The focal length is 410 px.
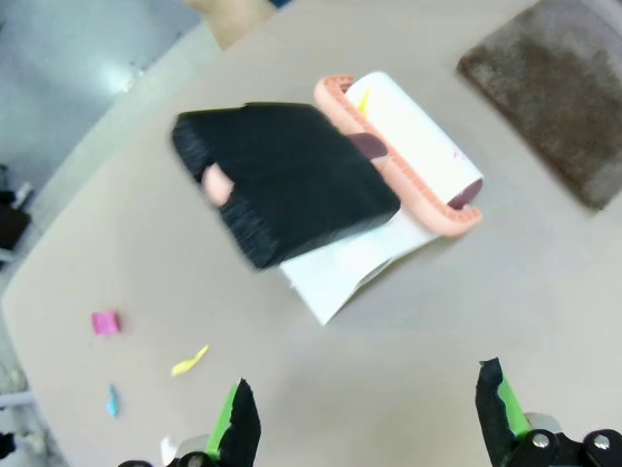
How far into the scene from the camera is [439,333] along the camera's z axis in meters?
0.270

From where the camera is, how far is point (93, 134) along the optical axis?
5.305ft

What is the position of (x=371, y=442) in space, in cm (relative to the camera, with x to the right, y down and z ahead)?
(4.3, 15.3, 26.8)

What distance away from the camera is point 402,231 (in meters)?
0.222

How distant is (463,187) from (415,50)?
0.501 feet

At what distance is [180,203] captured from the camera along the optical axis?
34.0 cm

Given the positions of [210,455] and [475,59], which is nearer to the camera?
[210,455]

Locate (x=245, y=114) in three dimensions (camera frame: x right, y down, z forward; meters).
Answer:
(-0.031, -0.055, 0.182)

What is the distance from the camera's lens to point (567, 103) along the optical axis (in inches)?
10.27

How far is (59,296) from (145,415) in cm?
15.6

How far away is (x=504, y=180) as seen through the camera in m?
0.277

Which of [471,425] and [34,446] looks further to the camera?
[34,446]

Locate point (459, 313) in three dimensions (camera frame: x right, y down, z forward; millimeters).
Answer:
(104, 56, 269)

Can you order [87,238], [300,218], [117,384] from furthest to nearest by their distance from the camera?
[87,238] > [117,384] > [300,218]

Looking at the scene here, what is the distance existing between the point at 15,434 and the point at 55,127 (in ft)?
5.039

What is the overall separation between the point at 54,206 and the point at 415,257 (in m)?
1.831

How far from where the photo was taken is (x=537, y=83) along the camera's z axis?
270 mm

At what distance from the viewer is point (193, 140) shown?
0.162 m

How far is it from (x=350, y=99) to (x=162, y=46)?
1664 mm

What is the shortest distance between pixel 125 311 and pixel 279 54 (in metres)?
0.270

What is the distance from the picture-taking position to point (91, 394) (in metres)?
0.335

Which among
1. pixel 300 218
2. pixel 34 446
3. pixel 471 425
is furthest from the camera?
pixel 34 446

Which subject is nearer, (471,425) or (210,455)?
(210,455)
